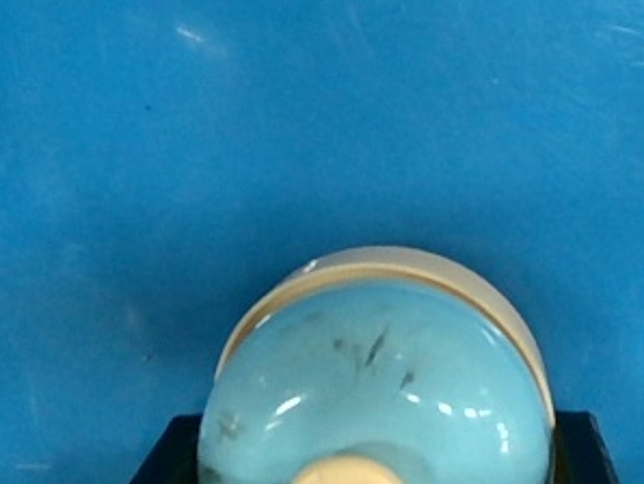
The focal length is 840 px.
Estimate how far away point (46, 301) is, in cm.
17.8
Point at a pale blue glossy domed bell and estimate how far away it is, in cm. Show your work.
Position in the image: (377, 431)
Endpoints: (199, 447), (549, 447)
Span in pixels = 549 - 199 = 350 px
Physical span ≈ 5.4 cm
Depth = focal length × physical span / span in pixels = 840 × 5.4 / 350 = 13.0 cm
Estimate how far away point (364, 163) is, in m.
0.17
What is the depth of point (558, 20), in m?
0.16
